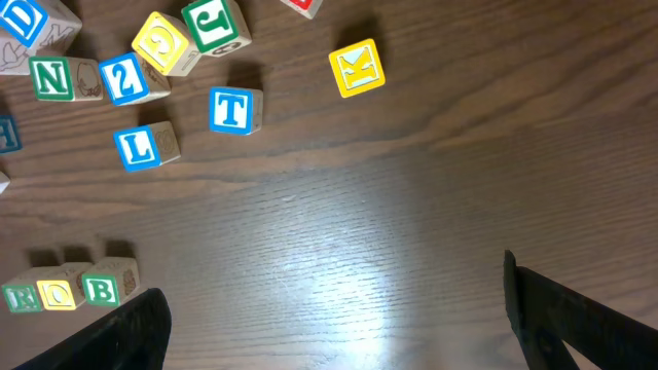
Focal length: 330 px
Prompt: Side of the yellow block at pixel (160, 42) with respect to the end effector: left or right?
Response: That's left.

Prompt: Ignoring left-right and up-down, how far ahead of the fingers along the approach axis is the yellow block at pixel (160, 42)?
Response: Around 16.8 cm to go.

